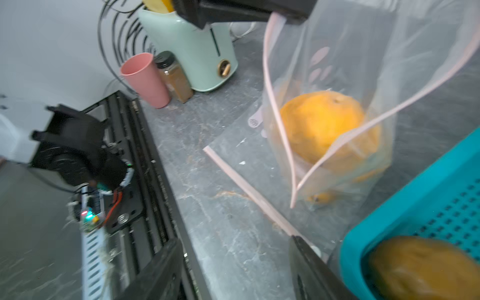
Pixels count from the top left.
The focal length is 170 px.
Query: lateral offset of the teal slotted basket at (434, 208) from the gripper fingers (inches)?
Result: 10.1 right
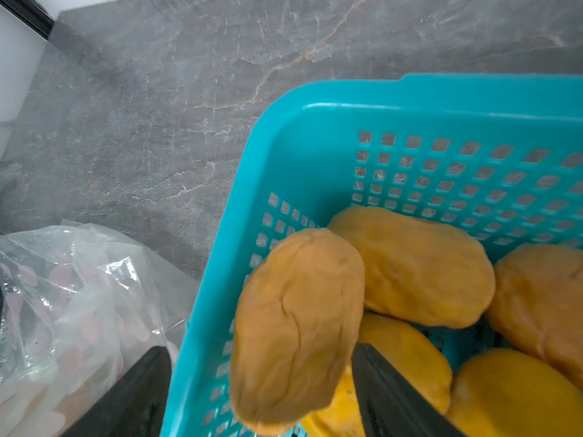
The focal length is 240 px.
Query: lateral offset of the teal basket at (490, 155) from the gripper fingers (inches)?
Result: 3.8 right
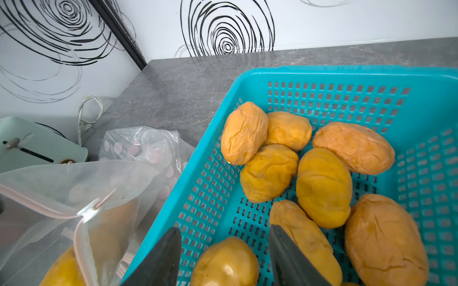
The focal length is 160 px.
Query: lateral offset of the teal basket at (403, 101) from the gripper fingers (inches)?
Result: 8.3 right
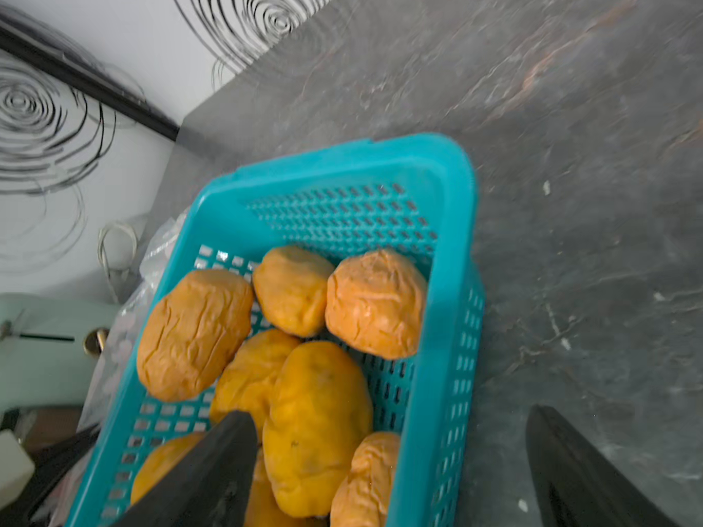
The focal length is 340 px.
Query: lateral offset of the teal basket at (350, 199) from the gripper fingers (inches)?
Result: 1.0 left
